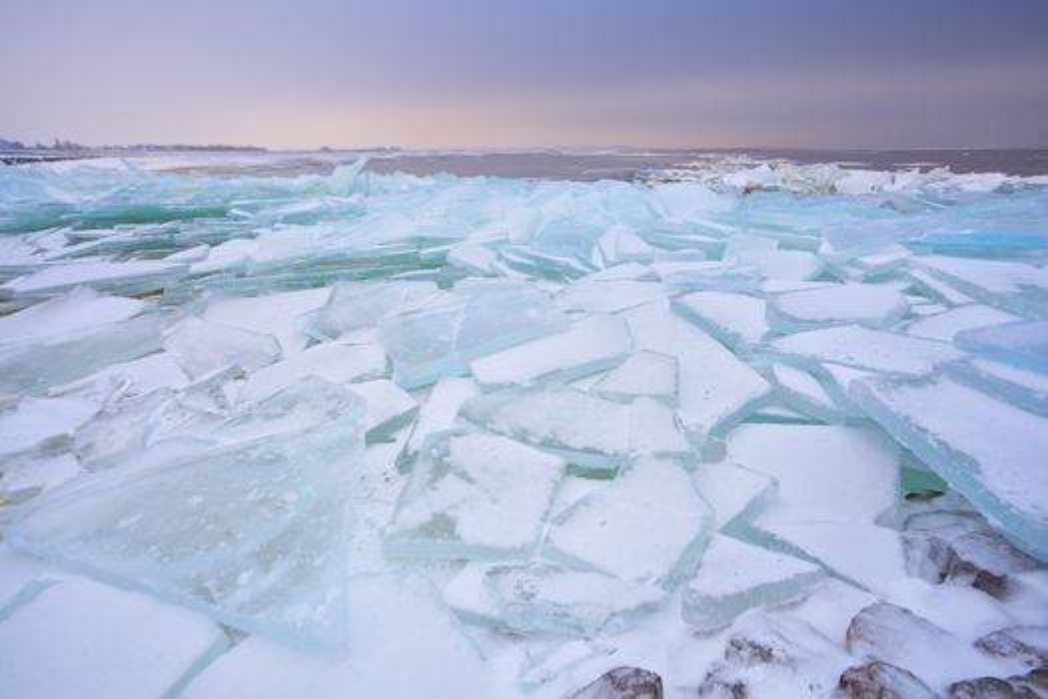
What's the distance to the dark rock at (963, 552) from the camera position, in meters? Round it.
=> 1.53
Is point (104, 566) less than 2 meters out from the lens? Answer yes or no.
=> Yes
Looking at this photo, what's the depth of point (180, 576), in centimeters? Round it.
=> 152
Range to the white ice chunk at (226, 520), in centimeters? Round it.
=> 166
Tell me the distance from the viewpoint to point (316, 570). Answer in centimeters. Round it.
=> 153
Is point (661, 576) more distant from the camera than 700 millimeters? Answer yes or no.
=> Yes
